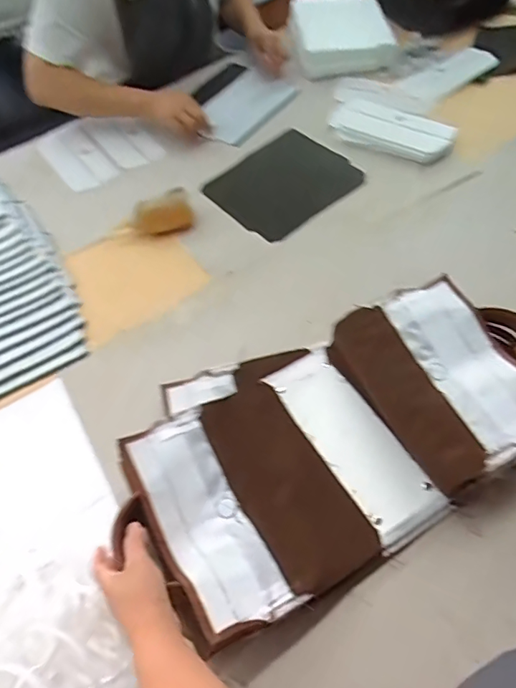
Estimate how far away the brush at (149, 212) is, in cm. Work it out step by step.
Edges: (115, 234), (191, 205)
Real span across the line of sight ≈ 14.0 cm
Span in the image = sqrt((191 - 115)^2 + (234 - 205)^2) = 81 px
Focal length ≈ 480 px
Depth = focal length * real span / span in the image = 480 * 14.0 / 81 = 83.0 cm
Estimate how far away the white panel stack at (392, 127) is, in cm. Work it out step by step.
Edges: (331, 113), (450, 149)
Real span across the line of sight ≈ 23.7 cm
Span in the image = sqrt((450 - 331)^2 + (149 - 113)^2) = 124 px
Depth = focal length * real span / span in the image = 480 * 23.7 / 124 = 91.7 cm
